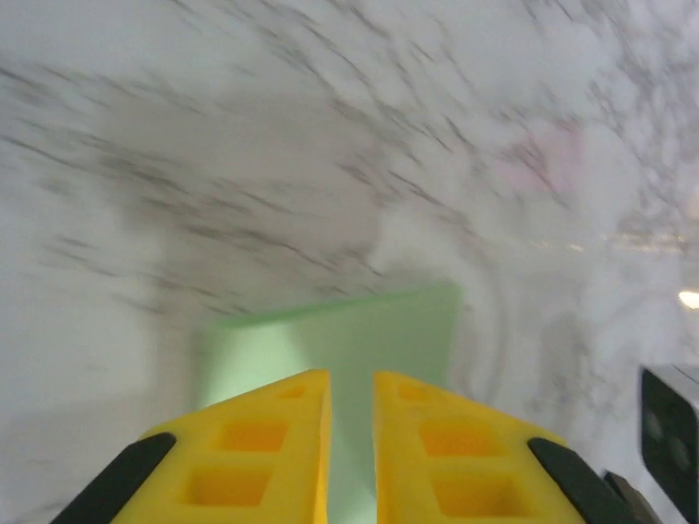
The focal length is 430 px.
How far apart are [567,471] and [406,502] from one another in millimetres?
22

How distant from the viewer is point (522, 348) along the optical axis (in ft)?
0.667

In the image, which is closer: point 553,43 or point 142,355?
point 142,355

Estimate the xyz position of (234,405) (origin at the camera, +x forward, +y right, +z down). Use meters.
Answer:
(0.073, -0.019, 0.025)

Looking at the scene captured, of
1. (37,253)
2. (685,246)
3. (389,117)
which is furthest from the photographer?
(685,246)

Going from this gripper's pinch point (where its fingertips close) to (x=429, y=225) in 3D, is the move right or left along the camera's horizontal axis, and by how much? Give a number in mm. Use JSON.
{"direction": "right", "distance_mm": 28}

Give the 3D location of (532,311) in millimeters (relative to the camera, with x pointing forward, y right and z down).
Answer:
(206, 89, 25)

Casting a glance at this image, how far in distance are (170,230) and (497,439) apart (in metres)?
0.080

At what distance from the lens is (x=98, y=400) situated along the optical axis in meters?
0.093

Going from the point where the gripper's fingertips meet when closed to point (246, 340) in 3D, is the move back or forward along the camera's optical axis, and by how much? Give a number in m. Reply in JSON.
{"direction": "forward", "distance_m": 0.018}

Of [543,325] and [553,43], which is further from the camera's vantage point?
[543,325]

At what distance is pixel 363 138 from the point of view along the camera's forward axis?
13.0 centimetres

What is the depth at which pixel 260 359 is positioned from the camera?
0.117m

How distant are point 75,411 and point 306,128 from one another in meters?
0.087

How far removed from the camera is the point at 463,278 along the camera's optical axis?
0.169 metres

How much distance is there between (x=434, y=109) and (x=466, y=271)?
0.063 meters

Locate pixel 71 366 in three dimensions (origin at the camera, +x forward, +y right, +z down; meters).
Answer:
(0.089, -0.058, 0.022)

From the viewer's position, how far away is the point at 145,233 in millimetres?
95

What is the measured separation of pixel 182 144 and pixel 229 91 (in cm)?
1.8

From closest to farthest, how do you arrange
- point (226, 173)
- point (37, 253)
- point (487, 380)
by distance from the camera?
point (37, 253) → point (226, 173) → point (487, 380)

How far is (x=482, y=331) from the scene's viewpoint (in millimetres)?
181

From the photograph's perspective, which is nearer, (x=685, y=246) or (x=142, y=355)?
(x=142, y=355)

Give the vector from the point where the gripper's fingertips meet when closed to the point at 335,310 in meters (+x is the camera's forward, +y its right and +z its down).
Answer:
(0.036, -0.005, -0.014)

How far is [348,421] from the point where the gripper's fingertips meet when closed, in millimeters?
51

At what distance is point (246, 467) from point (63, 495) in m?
0.062

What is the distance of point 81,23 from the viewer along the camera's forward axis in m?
0.084

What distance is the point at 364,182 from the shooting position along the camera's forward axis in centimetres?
13.3
